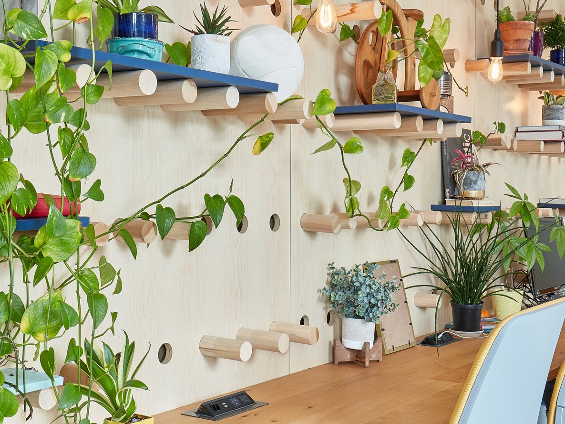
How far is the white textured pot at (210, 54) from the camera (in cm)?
186.2
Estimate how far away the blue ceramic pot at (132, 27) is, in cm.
168.2
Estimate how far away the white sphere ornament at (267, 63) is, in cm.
203.9
